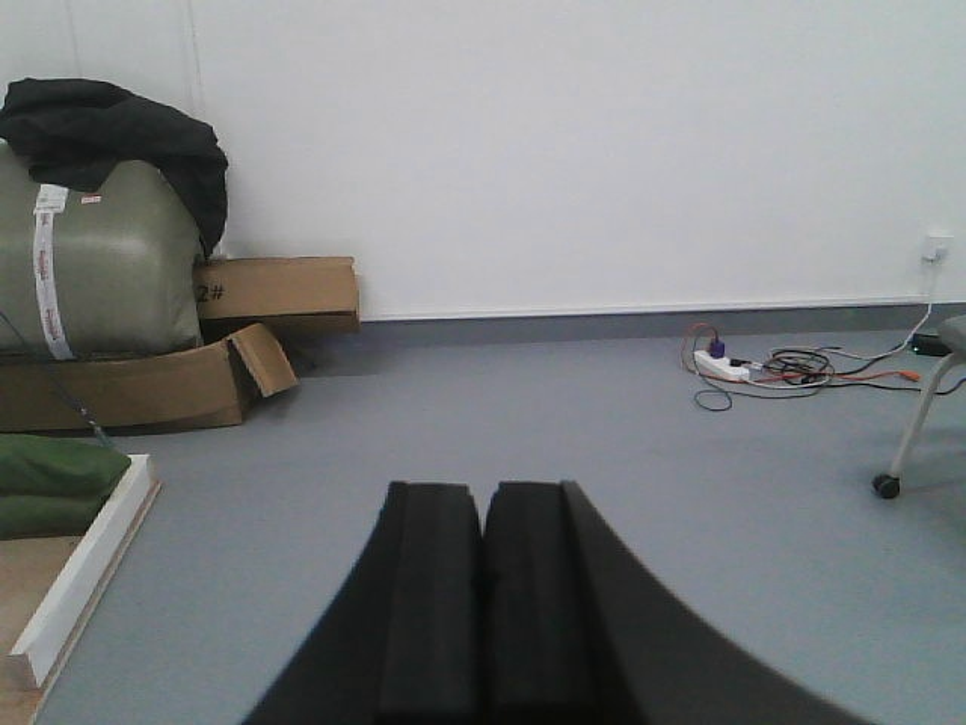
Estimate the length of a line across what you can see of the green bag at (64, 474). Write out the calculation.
Actual size ≈ 19.9 cm
Opposite edges: (64, 440), (64, 535)
Size in the image = 535 − 440 = 95 px
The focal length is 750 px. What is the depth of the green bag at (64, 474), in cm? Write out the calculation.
Depth = focal length × actual size ÷ size in the image = 750 × 19.9 ÷ 95 = 157.1 cm
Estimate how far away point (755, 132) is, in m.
2.46
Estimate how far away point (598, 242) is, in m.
2.56
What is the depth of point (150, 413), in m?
2.00
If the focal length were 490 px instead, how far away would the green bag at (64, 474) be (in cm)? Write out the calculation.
Depth = focal length × actual size ÷ size in the image = 490 × 19.9 ÷ 95 = 102.6 cm
